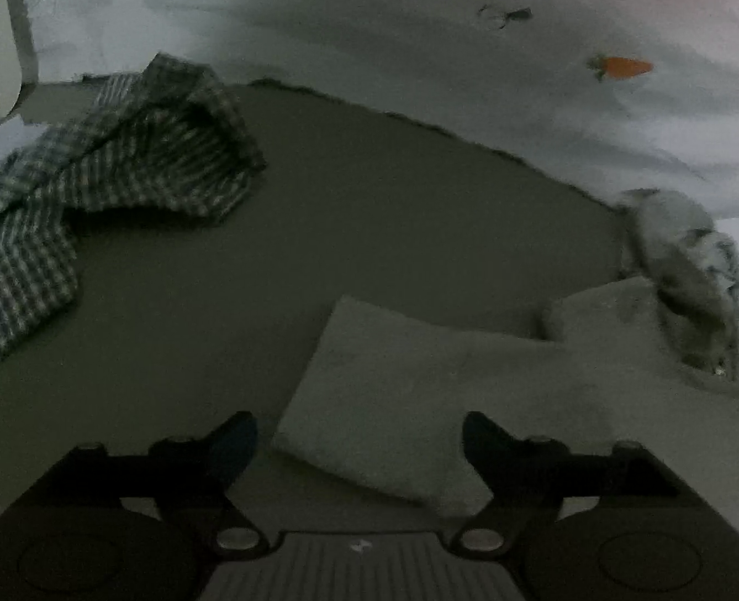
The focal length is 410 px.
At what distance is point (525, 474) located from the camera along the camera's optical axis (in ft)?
0.287

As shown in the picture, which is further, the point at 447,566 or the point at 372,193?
the point at 372,193

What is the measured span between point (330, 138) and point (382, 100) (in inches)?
4.15

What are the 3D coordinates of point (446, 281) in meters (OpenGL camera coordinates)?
(0.050, 0.012, -0.266)

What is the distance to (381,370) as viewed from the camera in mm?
200

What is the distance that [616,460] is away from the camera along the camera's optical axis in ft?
0.269

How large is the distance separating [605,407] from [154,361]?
0.803 feet

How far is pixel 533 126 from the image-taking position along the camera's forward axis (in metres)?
0.403

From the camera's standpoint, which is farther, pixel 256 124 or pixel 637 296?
pixel 256 124

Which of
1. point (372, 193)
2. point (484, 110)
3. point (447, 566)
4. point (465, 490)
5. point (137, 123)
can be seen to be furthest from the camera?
point (484, 110)

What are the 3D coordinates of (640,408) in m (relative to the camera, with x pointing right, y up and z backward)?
(0.168, -0.064, -0.207)

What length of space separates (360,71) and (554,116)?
0.218 m

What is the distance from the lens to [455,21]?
339 mm

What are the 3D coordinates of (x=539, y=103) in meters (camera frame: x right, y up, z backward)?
(0.185, 0.216, -0.383)

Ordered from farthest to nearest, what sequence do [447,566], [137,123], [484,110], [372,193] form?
[484,110] → [372,193] → [137,123] → [447,566]

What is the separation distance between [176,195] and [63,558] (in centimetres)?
23.1

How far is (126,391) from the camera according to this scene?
0.550ft

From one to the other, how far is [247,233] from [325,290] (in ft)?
0.214

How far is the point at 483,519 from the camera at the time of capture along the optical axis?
0.064 meters

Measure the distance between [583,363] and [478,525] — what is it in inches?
7.51

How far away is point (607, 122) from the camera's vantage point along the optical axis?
1.228 ft

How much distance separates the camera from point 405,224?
0.294m

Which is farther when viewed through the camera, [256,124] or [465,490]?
[256,124]
